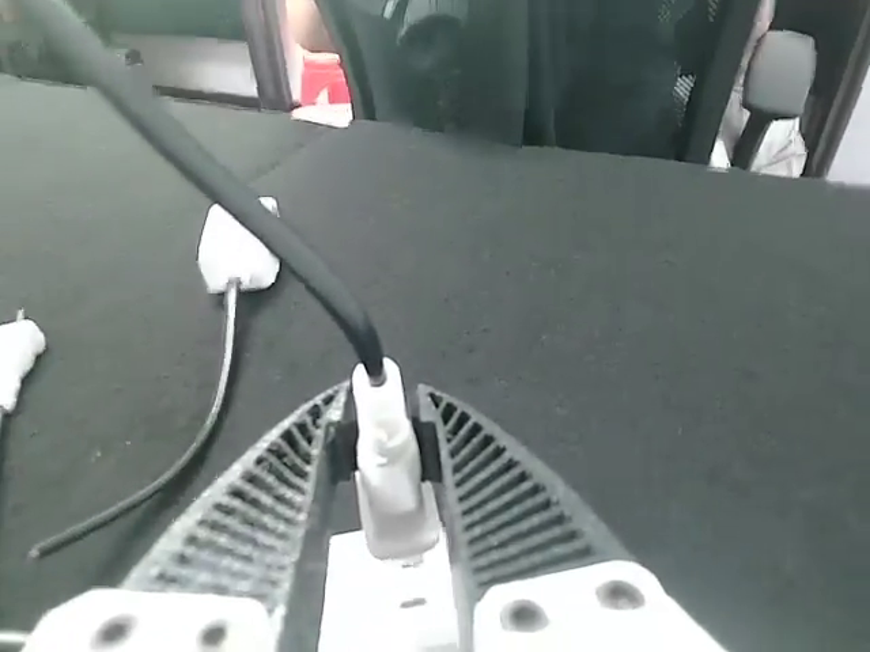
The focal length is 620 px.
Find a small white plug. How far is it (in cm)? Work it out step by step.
Position in the image: (231, 254)
Edge pixels: (201, 236), (259, 289)
Size in the image = sqrt((259 - 201)^2 + (289 - 236)^2) = 79 px
Actual size ≈ 3.1 cm
Depth = focal length * actual size / size in the image = 620 * 3.1 / 79 = 24.3 cm
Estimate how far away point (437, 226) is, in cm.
30.1
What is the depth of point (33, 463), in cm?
19.2
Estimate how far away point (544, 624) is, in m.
0.074
